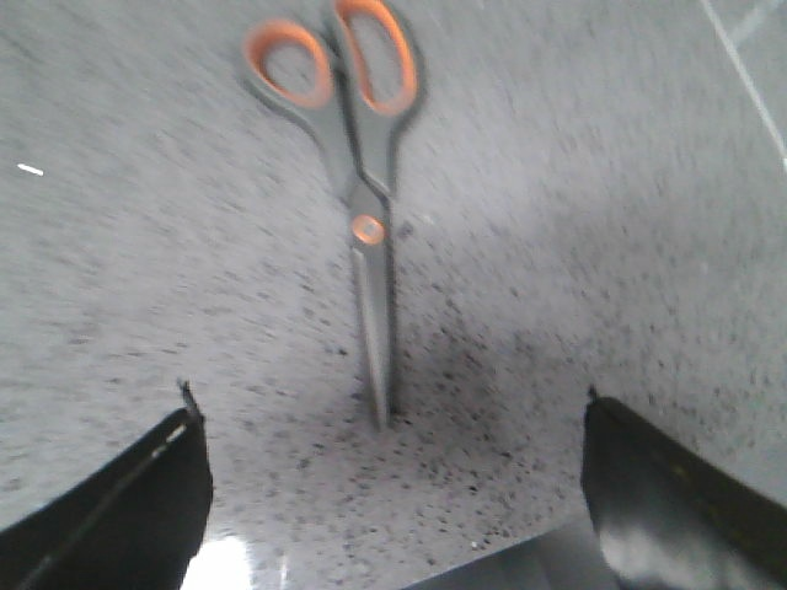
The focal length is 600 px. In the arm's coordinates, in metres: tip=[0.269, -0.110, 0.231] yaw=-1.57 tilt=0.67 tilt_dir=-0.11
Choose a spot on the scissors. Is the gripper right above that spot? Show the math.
Scissors: at (353, 125)
Going straight down, the gripper lands at: (374, 460)
Gap right in the image ≈ -0.007 m
Gap up in the image ≈ 0.139 m
Image right, in the arm's axes = (cos(yaw), sin(yaw)) = (cos(-1.57), sin(-1.57)) = (0.001, -1.000)
Image up, in the arm's axes = (-sin(yaw), cos(yaw)) = (1.000, 0.001)
Move = gap right * image right + gap up * image up = -0.007 * (0.001, -1.000) + 0.139 * (1.000, 0.001) = (0.139, 0.007) m
Goal = tip + move = (0.269, -0.110) + (0.139, 0.007) = (0.408, -0.103) m
Distance to move = sqrt(0.139^2 + 0.007^2) = 0.139 m
Lined up (within 0.02 m)? 0.139 >= 0.02, so no
